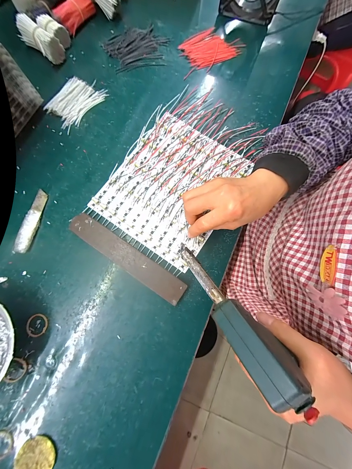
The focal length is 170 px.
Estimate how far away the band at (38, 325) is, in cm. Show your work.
Opposite edges: (37, 313), (37, 337)
Real size across the view ≈ 3.4 cm
Apparent size = 337 - 313 = 24 px
Depth = focal length × real size / apparent size = 170 × 3.4 / 24 = 24.1 cm
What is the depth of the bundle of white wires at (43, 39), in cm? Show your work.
Opposite edges: (15, 21), (65, 59)
Real size across the view ≈ 12.3 cm
Apparent size = √((65 - 15)² + (59 - 21)²) = 63 px
Depth = focal length × real size / apparent size = 170 × 12.3 / 63 = 33.2 cm
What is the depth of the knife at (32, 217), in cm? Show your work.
Opposite edges: (44, 191), (18, 253)
Real size across the view ≈ 10.7 cm
Apparent size = √((44 - 18)² + (253 - 191)²) = 67 px
Depth = focal length × real size / apparent size = 170 × 10.7 / 67 = 27.1 cm
